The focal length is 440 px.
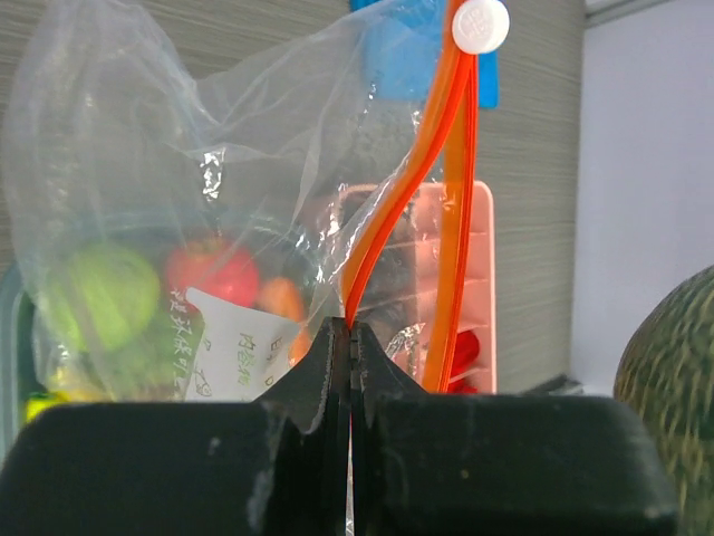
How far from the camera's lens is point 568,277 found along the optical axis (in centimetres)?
83.2

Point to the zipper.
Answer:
[446,223]

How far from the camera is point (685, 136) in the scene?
73.4 centimetres

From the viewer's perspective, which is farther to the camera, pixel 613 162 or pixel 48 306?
pixel 613 162

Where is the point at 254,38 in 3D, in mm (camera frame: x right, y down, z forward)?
(-101, -227, 425)

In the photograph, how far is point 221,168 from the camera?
40.4 centimetres

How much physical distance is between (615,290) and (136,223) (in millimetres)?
841

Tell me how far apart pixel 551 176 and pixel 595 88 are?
0.757 feet

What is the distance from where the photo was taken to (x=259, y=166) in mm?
419

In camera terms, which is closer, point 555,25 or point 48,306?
point 48,306

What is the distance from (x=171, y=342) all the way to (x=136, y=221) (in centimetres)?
10.6

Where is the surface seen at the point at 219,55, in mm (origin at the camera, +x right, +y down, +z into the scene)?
(-130, -201, 406)

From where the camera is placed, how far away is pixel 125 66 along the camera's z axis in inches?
14.36

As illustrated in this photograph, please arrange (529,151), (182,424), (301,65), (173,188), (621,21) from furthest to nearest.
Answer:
(621,21) → (529,151) → (301,65) → (173,188) → (182,424)

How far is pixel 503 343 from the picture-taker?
721 mm

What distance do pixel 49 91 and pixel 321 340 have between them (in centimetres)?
35.5

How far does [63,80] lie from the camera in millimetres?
340

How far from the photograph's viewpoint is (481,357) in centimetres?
57.4
